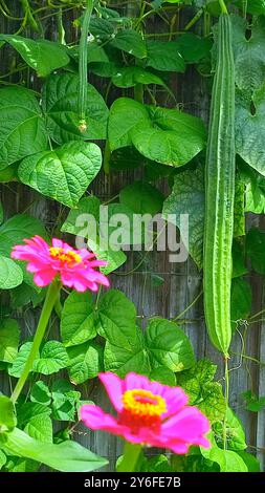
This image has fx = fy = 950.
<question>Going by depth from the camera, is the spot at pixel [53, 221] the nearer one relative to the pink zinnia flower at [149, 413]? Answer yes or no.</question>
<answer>no</answer>
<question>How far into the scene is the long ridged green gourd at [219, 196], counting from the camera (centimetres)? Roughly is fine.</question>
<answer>117cm</answer>
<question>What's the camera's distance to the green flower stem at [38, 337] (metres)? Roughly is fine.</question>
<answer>0.77m</answer>
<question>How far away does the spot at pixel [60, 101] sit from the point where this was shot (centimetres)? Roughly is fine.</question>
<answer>123cm</answer>
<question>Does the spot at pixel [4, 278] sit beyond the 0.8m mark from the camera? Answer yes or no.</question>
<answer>yes</answer>
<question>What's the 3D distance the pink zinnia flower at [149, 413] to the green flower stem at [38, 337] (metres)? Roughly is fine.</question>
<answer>0.13m</answer>
